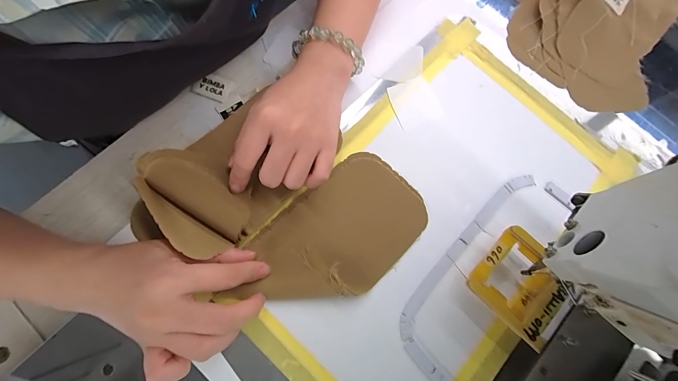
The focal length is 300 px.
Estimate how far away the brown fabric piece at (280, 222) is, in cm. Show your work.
Opposite edges: (130, 214), (427, 214)
Real size ≈ 25.4 cm
Size in pixels = 427 − 130 = 297 px
Distance from the camera = focal length × real size ÷ size in pixels = 300 × 25.4 ÷ 297 = 25.7 cm
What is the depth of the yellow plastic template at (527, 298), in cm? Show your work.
Opposite edges: (468, 275), (545, 342)
Real size ≈ 8.4 cm
Size in pixels = √((545 − 468)² + (342 − 275)²) = 102 px
Distance from the camera = focal length × real size ÷ size in pixels = 300 × 8.4 ÷ 102 = 24.7 cm
